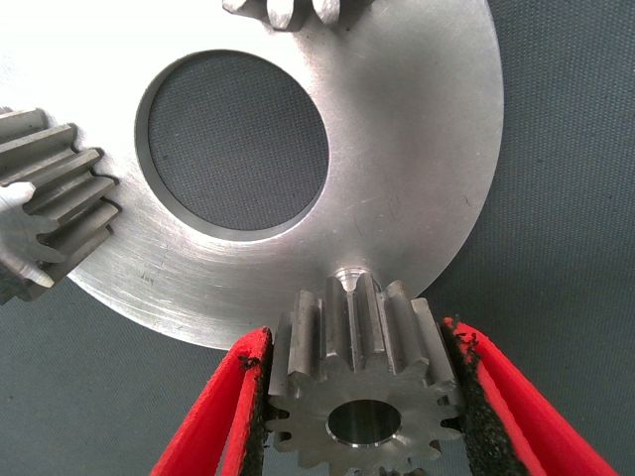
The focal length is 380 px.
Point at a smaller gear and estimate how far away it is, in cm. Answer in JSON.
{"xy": [362, 382], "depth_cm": 7.3}
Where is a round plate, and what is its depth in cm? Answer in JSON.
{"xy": [418, 149], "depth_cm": 9.7}
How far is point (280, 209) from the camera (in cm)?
11.1
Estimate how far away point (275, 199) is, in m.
0.11
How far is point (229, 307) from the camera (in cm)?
12.2
